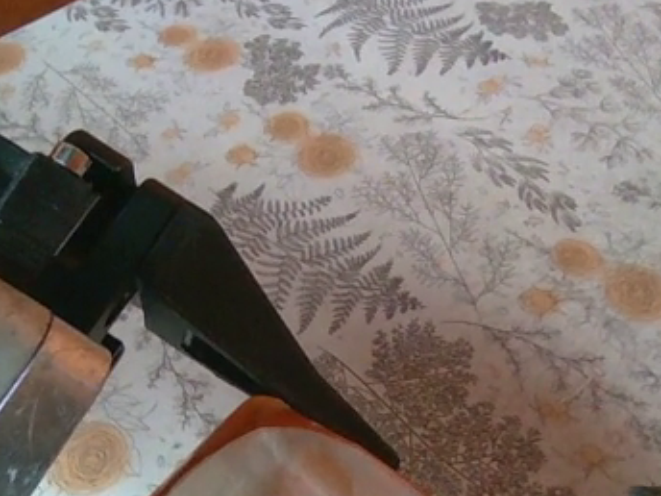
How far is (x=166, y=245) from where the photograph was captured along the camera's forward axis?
0.150 meters

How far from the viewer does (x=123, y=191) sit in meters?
0.157

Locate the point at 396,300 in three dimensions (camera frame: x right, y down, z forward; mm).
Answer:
(38, 30, 421)

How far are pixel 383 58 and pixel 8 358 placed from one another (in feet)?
1.666

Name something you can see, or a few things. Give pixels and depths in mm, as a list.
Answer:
- fern-patterned table (552, 137): 494 mm

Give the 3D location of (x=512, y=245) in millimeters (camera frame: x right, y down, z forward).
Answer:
(107, -2, 439)

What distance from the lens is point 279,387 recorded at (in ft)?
0.524

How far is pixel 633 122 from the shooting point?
497 mm

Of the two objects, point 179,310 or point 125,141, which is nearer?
point 179,310

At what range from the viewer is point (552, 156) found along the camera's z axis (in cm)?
48.2

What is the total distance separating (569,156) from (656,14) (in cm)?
17.6

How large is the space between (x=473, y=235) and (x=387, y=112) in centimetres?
12.5

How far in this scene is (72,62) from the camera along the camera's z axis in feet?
1.947

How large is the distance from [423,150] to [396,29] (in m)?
0.137

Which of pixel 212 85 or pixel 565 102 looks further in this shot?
pixel 212 85

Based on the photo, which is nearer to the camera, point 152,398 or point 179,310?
point 179,310

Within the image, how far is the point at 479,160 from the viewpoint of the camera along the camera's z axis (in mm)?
486

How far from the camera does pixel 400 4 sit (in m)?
0.604
